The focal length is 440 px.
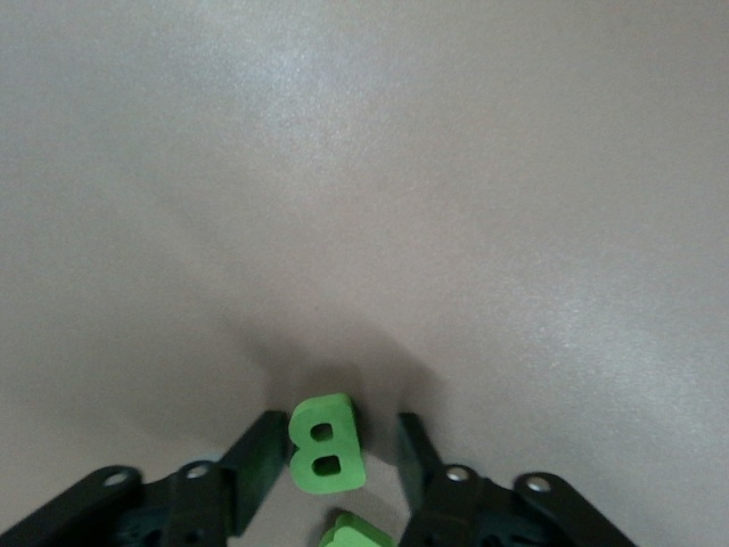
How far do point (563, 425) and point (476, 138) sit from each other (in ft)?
0.337

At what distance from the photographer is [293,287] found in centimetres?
14.9

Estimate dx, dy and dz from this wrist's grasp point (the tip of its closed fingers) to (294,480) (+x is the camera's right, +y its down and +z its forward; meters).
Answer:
(-0.015, 0.006, -0.015)

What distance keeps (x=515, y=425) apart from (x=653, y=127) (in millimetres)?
109

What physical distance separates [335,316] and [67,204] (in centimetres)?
9.7

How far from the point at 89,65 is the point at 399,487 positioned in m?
0.176

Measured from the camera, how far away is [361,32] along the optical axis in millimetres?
140

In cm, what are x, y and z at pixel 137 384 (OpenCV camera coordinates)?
(-8.1, 3.7, 15.3)

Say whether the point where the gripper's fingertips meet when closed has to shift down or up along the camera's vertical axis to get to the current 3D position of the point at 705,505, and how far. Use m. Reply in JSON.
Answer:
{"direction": "down", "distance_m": 0.018}

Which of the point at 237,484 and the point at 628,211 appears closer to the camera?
the point at 237,484

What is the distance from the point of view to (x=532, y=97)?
5.55 inches

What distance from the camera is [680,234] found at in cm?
14.5

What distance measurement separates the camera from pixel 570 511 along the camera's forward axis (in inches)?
3.90

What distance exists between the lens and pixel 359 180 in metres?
0.145

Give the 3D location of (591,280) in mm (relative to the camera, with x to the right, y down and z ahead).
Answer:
(75, 1, 147)

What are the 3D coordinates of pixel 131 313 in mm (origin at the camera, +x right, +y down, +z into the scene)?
(-81, 12, 150)

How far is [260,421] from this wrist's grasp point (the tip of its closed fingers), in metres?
0.035

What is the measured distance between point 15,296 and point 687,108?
23.2cm

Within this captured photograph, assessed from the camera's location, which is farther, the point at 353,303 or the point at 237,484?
the point at 353,303

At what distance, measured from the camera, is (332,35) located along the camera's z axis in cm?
14.0

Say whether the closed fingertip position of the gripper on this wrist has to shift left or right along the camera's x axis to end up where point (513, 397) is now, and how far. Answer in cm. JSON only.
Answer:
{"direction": "right", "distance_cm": 6.1}

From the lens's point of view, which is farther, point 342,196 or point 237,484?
point 342,196

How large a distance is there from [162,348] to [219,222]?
0.048m

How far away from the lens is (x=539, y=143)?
143 millimetres

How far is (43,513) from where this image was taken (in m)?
0.096
